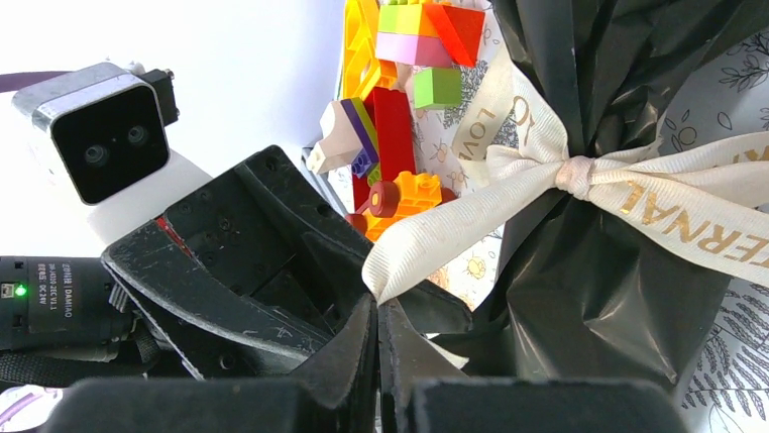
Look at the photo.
1. tcp to the knot at (571, 177) along the approach axis, how far
0.026 m
2. Give the distance from the end effector fingertips to the cream printed ribbon at (684, 196).
0.097 m
3. What lateral offset do the fingertips have to make up to be aligned with the knot at (571, 177)?
right by 0.062 m
